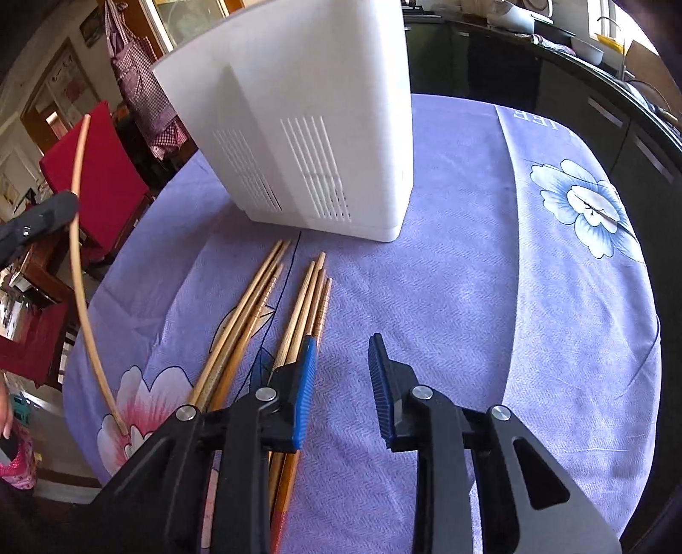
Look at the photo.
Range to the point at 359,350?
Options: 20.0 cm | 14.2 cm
14.2 cm
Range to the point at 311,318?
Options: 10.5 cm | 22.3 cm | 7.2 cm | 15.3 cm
15.3 cm
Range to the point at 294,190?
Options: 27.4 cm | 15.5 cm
15.5 cm
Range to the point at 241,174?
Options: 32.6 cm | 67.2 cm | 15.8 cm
15.8 cm
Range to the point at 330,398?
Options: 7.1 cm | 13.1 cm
13.1 cm
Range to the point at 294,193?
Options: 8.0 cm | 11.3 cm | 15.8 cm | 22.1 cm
15.8 cm
